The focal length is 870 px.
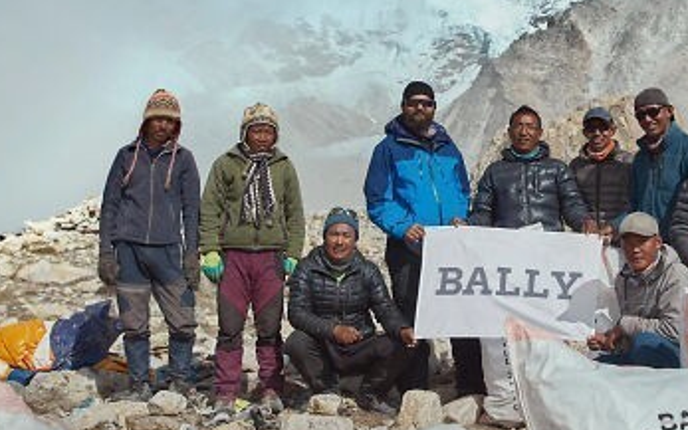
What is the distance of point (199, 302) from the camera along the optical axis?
11.3m

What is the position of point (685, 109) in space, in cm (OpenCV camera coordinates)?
(1215, -373, 2951)

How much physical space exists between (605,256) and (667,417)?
2.23 m

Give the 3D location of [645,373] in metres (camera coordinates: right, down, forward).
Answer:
(1.11, 0.59, 3.11)

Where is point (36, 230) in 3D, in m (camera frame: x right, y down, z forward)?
(-5.98, 0.27, 18.37)

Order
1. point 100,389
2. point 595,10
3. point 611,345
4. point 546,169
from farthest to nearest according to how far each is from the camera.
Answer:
point 595,10 → point 100,389 → point 546,169 → point 611,345

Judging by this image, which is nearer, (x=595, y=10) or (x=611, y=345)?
(x=611, y=345)

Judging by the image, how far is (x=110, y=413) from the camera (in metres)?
5.39

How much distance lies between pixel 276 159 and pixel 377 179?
0.74m

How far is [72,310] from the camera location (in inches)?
418

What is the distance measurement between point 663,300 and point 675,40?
106 feet

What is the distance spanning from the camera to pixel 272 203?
5.84 metres

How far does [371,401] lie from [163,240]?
1.74 metres

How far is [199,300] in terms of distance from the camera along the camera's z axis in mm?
11399

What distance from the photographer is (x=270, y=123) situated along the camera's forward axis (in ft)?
19.2

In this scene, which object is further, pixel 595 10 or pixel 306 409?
pixel 595 10

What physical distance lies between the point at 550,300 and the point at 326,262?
150 cm

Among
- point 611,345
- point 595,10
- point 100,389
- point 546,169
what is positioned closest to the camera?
point 611,345

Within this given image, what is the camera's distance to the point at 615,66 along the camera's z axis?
119 ft

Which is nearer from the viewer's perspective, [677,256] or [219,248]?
[677,256]

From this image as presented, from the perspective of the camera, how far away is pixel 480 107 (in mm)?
40678

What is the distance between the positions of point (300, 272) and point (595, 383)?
3096 millimetres

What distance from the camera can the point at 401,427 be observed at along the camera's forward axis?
4.85 m
